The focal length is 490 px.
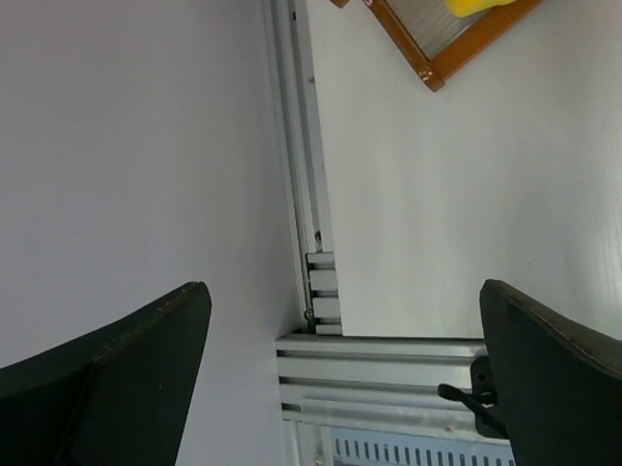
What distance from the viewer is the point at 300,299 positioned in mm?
555

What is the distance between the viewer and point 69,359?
0.089 m

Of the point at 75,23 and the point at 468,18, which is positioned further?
the point at 468,18

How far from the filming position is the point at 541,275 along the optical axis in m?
0.395

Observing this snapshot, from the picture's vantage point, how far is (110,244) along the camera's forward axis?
1.246 ft

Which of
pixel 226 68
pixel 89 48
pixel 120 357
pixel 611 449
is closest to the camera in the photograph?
pixel 611 449

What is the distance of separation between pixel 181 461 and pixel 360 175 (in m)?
0.300

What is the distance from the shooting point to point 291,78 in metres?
0.527

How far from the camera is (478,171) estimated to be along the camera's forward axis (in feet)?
1.357

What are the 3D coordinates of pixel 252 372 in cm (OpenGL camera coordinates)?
(-5.9, -14.5, -50.9)

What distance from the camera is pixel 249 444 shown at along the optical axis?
0.495 m

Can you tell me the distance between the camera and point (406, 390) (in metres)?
0.467

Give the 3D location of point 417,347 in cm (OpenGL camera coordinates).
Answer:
(10.1, -10.9, -45.6)

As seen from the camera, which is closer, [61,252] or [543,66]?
[61,252]

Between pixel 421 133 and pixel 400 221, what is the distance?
8.3 cm

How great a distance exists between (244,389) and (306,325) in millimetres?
99

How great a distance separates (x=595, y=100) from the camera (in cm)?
36.3

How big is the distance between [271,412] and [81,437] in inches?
18.75

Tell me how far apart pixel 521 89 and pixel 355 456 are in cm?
38.7

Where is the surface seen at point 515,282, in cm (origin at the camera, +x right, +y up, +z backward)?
(17.5, -4.3, -40.7)

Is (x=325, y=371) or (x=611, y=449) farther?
(x=325, y=371)

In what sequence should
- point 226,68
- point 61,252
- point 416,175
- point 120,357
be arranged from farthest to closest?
point 226,68 → point 416,175 → point 61,252 → point 120,357

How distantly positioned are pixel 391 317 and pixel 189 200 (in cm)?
22.0
